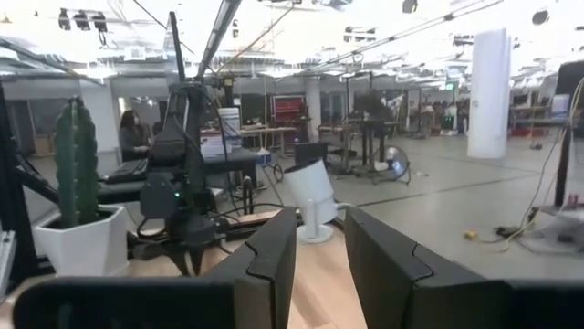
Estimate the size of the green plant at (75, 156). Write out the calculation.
Real size ≈ 23.3 cm
Edges: (72, 99), (79, 225)
Size in the image = √((79 - 72)² + (225 - 99)²) = 126 px
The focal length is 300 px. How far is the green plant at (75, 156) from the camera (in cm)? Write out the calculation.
Distance from the camera = focal length × real size / size in the image = 300 × 23.3 / 126 = 55.5 cm
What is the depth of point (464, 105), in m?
5.128
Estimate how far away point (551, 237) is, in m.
2.617
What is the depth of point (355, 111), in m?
5.251
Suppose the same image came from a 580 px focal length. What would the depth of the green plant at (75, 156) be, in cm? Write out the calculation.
Distance from the camera = focal length × real size / size in the image = 580 × 23.3 / 126 = 107.3 cm
